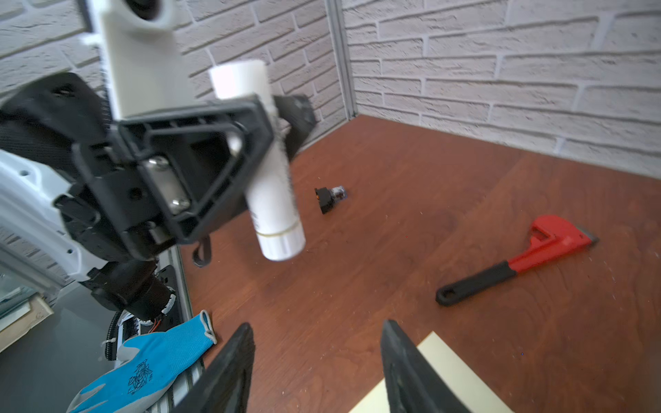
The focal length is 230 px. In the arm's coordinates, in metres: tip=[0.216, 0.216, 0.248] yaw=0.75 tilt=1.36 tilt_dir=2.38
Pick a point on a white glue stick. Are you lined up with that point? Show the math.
White glue stick: at (274, 200)
Going straight down, the gripper lands: below the picture
Error right in the picture ≈ -0.009 m
Error up in the picture ≈ 0.046 m
Picture right, in the arm's axes = (cos(yaw), sin(yaw)) = (cos(0.75), sin(0.75)) = (0.732, 0.682)
Picture up, in the arm's axes = (-sin(yaw), cos(yaw)) = (-0.682, 0.732)
Move = error right * picture right + error up * picture up = -0.009 * (0.732, 0.682) + 0.046 * (-0.682, 0.732) = (-0.038, 0.028) m
Goal = tip + move = (0.216, 0.216) + (-0.038, 0.028) = (0.178, 0.244) m
Length of the move = sqrt((-0.038)^2 + 0.028^2) = 0.047 m
Lined up (within 0.02 m)? 0.047 >= 0.02, so no
